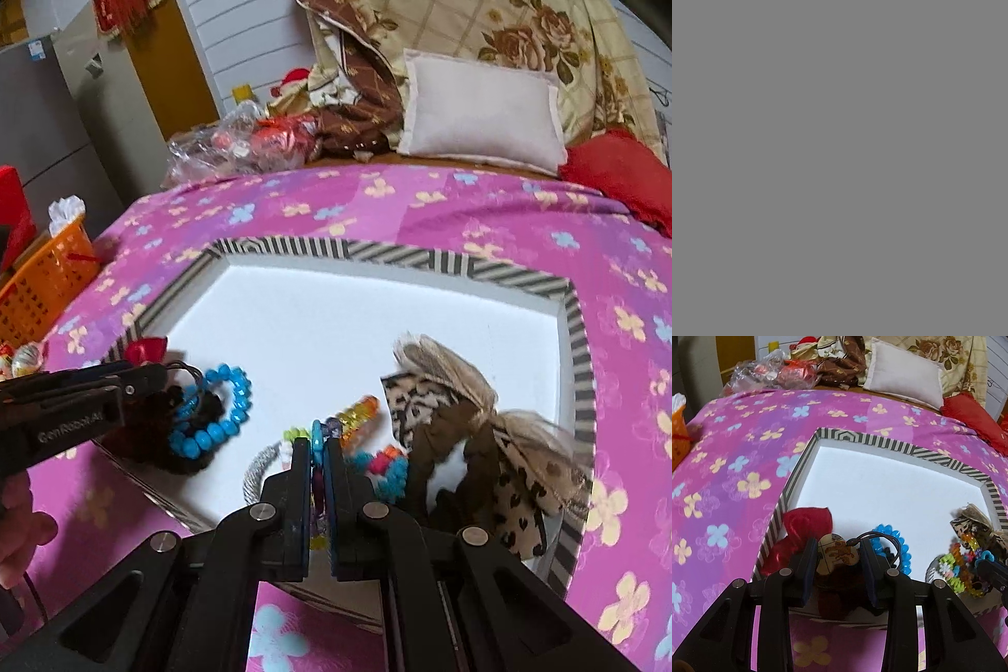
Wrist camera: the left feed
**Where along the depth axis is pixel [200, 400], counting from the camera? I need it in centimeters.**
19.1 cm

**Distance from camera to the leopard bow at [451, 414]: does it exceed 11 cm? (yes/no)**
Yes

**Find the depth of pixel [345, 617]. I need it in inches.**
3.3 in

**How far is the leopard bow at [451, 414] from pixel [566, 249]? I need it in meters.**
0.269 m

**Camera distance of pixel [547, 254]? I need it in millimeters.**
268 mm

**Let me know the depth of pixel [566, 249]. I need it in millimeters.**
270 mm

